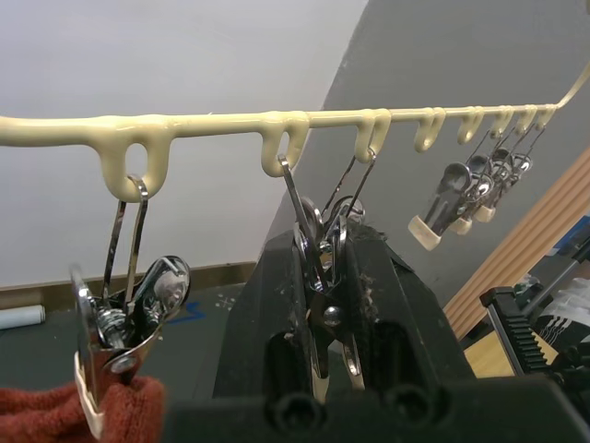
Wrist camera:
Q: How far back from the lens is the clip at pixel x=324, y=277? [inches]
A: ~3.5 inches
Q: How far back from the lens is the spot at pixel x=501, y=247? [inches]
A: ~20.2 inches
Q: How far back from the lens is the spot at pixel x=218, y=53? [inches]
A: ~28.6 inches
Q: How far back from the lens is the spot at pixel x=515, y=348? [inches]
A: ~6.3 inches
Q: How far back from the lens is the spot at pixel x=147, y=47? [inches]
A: ~25.5 inches
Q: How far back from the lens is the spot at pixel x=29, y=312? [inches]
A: ~34.0 inches
